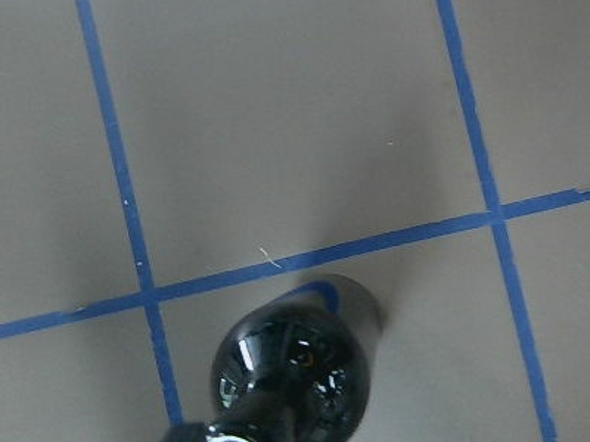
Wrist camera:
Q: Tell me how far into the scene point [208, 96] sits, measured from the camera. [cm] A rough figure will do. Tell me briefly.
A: The range from the camera to point [208, 96] is 47 centimeters.
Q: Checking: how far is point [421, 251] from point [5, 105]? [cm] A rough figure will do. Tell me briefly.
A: The estimated distance from point [5, 105] to point [421, 251] is 31 centimeters.
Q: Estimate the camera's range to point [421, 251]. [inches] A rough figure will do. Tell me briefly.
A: Seen from the camera, point [421, 251] lies at a depth of 18 inches.
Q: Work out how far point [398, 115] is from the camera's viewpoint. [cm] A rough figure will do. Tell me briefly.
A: In camera coordinates, point [398, 115] has a depth of 45 centimeters.
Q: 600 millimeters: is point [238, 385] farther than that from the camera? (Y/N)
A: N
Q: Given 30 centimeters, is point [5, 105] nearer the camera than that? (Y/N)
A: N
